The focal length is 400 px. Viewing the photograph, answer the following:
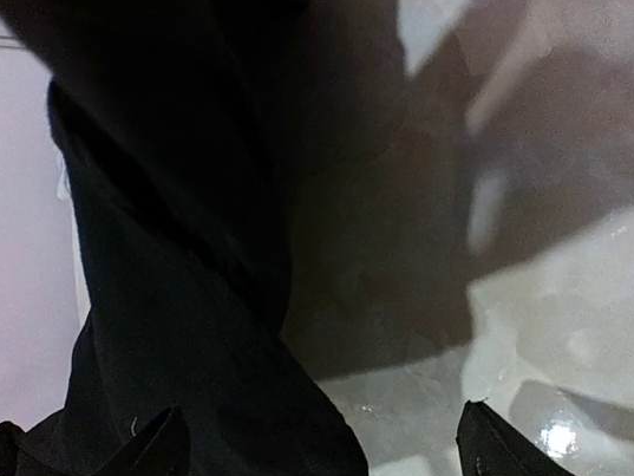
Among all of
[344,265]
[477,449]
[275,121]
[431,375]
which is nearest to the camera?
[477,449]

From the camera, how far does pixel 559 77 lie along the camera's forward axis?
0.096 meters

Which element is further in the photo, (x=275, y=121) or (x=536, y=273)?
(x=275, y=121)

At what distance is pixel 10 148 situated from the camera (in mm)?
623

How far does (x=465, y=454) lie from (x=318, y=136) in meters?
0.135

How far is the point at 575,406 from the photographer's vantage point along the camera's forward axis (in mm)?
97

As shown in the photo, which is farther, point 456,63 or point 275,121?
point 275,121

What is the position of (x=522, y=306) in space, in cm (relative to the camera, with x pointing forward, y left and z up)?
(11.1, -6.2, -2.1)

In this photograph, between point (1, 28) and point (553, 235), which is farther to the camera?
point (1, 28)

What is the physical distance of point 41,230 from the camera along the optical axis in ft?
2.200

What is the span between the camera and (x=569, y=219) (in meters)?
0.099

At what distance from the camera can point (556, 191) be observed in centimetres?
10.1

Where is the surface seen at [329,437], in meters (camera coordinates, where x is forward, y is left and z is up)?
(0.106, -0.004, -0.057)

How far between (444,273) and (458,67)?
0.228 feet

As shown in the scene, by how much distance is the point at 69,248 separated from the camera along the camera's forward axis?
70.9 cm

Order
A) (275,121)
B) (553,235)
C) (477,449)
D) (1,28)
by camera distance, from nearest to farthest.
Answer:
(477,449)
(553,235)
(275,121)
(1,28)

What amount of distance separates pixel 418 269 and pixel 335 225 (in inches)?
1.70

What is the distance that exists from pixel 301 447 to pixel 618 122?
0.129 meters

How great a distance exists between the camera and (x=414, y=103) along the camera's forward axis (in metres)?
0.135

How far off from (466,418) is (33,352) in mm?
840

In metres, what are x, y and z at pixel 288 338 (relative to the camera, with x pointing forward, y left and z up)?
(0.195, 0.014, -0.050)

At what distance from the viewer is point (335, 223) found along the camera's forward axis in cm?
16.7
